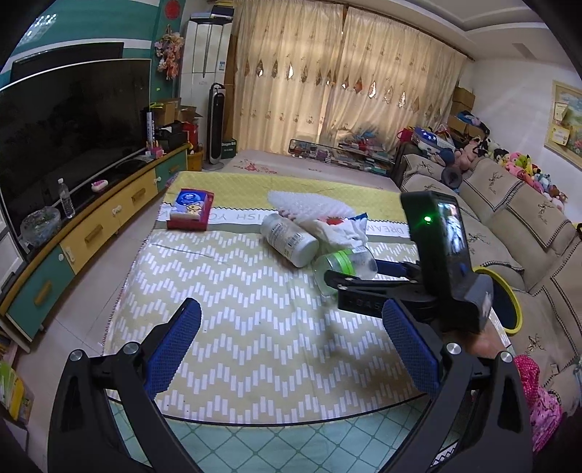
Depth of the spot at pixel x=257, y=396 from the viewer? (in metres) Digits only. 0.17
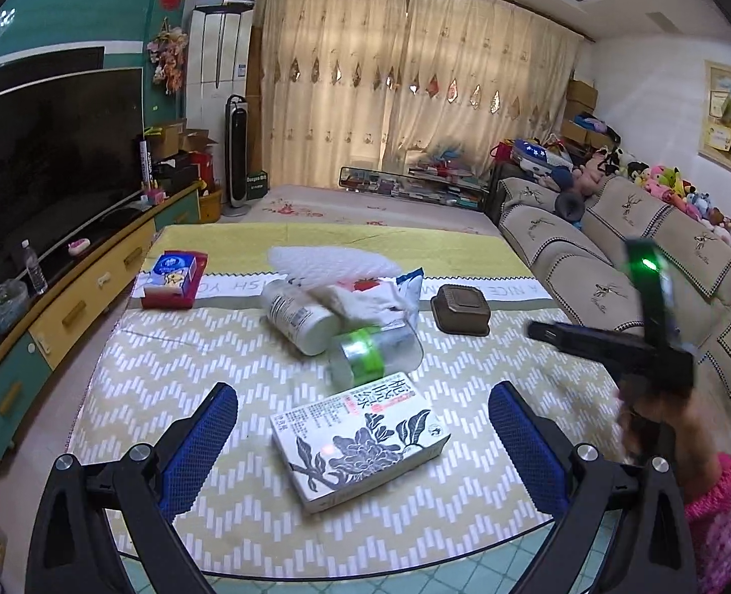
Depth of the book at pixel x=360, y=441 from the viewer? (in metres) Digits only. 0.20
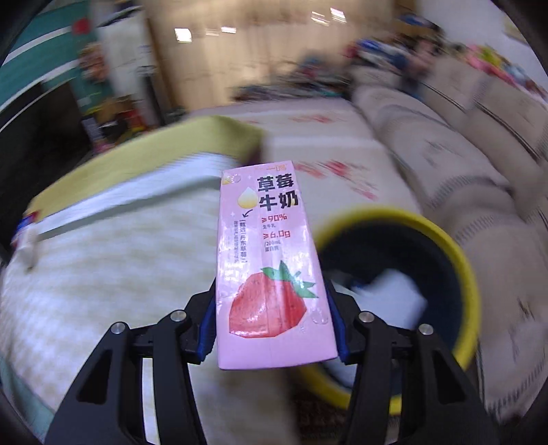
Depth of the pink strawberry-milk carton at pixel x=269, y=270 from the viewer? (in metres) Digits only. 0.09
